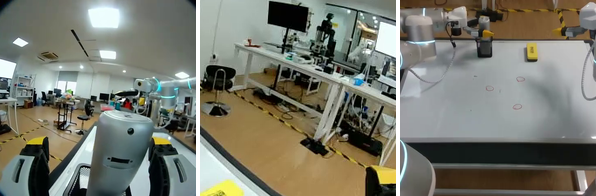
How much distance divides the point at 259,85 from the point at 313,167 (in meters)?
1.690

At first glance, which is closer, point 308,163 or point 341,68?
point 308,163

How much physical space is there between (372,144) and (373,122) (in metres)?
0.582

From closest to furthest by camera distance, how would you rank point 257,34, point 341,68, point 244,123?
point 244,123, point 341,68, point 257,34

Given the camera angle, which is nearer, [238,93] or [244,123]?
[244,123]

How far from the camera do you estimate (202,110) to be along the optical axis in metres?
1.964

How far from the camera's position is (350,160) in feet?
6.060

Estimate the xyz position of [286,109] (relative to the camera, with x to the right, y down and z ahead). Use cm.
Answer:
(-16.1, 16.2, 262.7)

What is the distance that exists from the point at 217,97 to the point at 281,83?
1.681m

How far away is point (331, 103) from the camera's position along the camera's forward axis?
1.914m

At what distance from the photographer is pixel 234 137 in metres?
1.713

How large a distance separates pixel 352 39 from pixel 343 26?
0.511 m

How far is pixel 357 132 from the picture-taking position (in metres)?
2.365

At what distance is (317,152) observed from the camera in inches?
72.86

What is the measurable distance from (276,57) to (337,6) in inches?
168.61

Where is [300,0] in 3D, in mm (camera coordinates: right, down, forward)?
(153, -2480, 4248)

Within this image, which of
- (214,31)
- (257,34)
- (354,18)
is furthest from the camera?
(354,18)

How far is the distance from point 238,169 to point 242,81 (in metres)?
2.934

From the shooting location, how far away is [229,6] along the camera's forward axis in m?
2.651

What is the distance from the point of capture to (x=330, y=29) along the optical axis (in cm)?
373.3

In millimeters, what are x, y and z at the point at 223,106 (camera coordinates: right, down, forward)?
(-925, 114, 2145)

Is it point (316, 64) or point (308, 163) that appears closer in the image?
point (308, 163)

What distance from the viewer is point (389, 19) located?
15.701 feet
